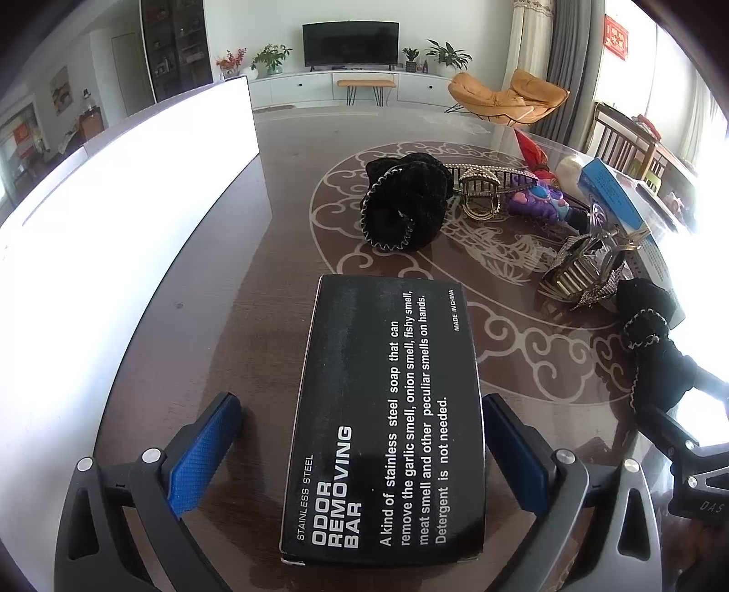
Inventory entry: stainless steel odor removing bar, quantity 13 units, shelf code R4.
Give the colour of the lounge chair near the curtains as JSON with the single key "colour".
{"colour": "tan"}

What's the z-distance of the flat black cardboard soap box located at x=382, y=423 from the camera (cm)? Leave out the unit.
7.9

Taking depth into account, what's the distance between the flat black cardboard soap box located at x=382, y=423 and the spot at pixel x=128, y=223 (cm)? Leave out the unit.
17.0

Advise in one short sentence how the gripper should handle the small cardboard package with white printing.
Grip it gently by its two long sides so the cardboard isn't crushed.

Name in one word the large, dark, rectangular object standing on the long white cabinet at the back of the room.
Television

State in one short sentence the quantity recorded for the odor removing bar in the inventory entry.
The recorded quantity is 13 units.

